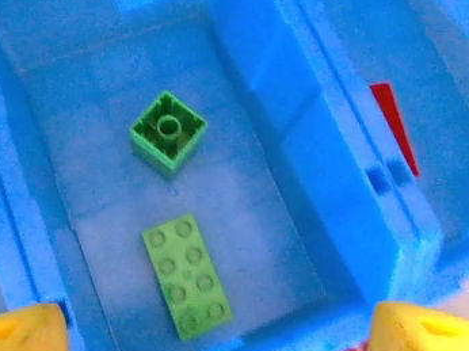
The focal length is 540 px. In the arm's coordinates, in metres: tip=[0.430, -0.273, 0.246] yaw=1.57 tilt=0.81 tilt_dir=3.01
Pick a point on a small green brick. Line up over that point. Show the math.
Small green brick: pixel (191, 289)
Going straight down, the gripper lands at: (166, 330)
Gap right in the image ≈ 0.013 m
Gap up in the image ≈ 0.021 m
Image right, in the arm's axes = (cos(yaw), sin(yaw)) = (cos(1.57), sin(1.57)) = (0.001, 1.000)
Image up, in the arm's axes = (-sin(yaw), cos(yaw)) = (-1.000, 0.001)
Move = gap right × image right + gap up × image up = 0.013 × (0.001, 1.000) + 0.021 × (-1.000, 0.001) = (-0.021, 0.013) m
New position = tip + move = (0.430, -0.273) + (-0.021, 0.013) = (0.409, -0.260) m
Distance to move = √((-0.021)² + 0.013²) = 0.025 m
Lined up before moving (within 0.02 m)? 0.025 ≥ 0.02, so no
